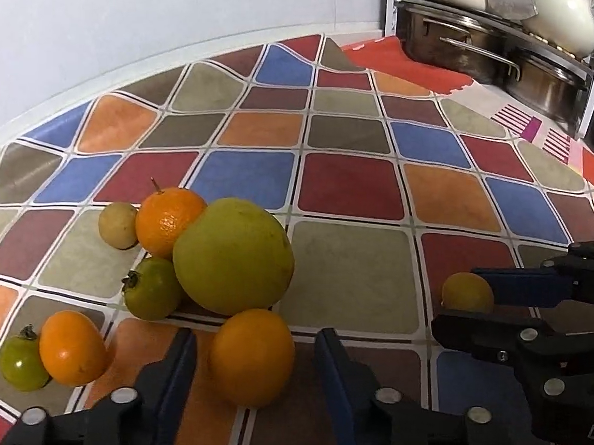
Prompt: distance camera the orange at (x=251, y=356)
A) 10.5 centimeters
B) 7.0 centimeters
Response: A

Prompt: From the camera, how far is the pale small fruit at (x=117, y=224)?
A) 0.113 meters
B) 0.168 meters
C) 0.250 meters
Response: B

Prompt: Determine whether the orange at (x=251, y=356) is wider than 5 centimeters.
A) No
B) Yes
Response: A

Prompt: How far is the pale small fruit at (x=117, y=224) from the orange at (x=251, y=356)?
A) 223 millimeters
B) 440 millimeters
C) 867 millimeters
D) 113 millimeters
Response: D

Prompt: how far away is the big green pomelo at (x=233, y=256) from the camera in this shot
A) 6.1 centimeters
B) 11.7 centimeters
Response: B

